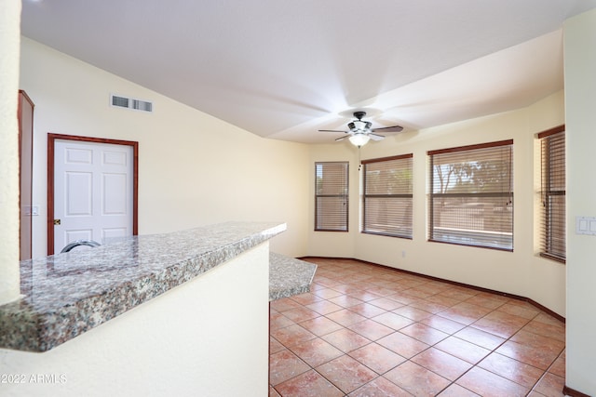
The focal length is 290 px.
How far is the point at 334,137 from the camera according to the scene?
5.42 metres

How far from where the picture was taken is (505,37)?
2.20m

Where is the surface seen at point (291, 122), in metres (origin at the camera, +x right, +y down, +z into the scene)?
(-0.09, -1.17, 4.50)

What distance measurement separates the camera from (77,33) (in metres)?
2.80

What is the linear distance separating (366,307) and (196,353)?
3209 mm

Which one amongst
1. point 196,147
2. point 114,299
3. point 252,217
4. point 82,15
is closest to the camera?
point 114,299

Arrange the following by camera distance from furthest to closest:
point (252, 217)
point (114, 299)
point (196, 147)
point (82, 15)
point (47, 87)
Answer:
point (252, 217) > point (196, 147) > point (47, 87) > point (82, 15) > point (114, 299)

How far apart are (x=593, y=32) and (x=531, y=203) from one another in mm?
2283

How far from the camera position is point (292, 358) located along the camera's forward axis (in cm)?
247

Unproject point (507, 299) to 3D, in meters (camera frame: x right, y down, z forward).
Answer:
(2.73, 1.32, 3.81)

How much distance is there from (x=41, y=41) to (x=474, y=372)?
17.0ft

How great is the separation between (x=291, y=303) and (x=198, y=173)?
2.30 m

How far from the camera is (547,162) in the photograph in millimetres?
3449

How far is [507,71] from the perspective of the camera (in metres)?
2.71

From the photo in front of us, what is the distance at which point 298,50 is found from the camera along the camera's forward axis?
2562 millimetres

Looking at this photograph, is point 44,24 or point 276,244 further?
point 276,244

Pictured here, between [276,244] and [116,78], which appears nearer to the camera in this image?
[116,78]

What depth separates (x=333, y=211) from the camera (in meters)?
6.16

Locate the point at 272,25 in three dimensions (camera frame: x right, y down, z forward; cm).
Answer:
(-20, -133, 226)

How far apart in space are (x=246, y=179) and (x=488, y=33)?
3.83 m

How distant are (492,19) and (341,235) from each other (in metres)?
4.56

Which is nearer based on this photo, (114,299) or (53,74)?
(114,299)

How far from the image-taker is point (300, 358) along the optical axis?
2.46 meters
